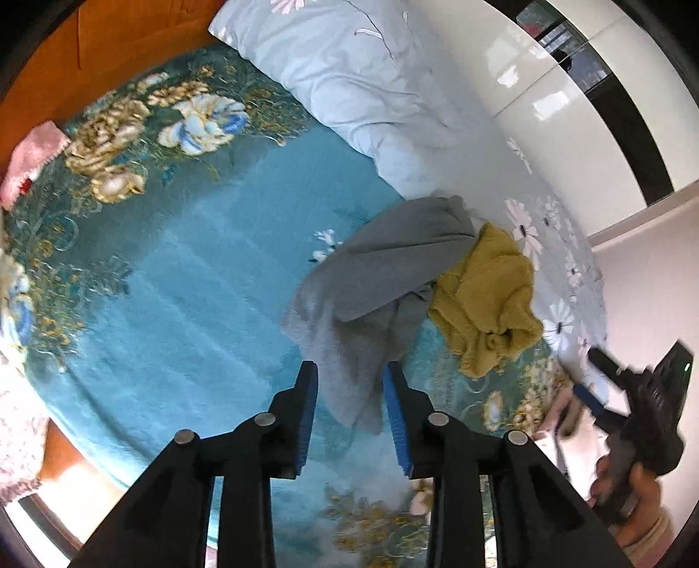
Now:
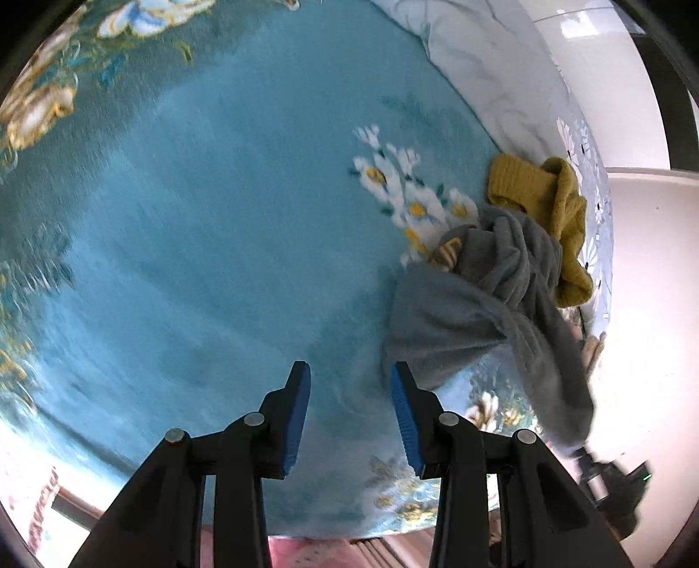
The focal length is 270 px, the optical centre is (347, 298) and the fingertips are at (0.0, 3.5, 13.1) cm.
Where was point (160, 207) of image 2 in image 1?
[190, 265]
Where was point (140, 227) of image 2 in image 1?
[176, 273]
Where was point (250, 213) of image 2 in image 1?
[244, 280]
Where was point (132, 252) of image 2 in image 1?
[169, 286]
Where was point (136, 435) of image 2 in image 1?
[137, 407]
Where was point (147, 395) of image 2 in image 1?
[154, 379]
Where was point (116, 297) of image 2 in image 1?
[153, 310]
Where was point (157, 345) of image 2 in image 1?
[172, 347]
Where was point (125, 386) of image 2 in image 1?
[141, 368]
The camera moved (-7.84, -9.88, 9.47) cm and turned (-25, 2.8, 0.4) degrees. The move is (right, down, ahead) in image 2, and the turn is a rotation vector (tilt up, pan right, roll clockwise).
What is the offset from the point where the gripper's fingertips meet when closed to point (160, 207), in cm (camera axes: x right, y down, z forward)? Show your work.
In image 1: (190, 265)
Lens distortion: too large to triangulate
Depth ~ 16.5 cm
Right of the camera ~ -14.7 cm
Down from the camera ~ -7.2 cm
From the fingertips = (right, down, depth) - fingertips = (-14.7, -7.2, 16.5) - (0.0, 3.5, 13.1) = (-14.7, -10.7, 3.4) cm
Would closing now pinch that exact spot? no
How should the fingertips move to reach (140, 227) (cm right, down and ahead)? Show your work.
In image 1: (176, 273)
Lens distortion: too large to triangulate
Depth ~ 15.9 cm
Right of the camera ~ -16.2 cm
Down from the camera ~ -5.6 cm
From the fingertips = (right, down, depth) - fingertips = (-16.2, -5.6, 15.9) - (0.0, 3.5, 13.1) = (-16.2, -9.1, 2.8) cm
Would closing now pinch that exact spot? no
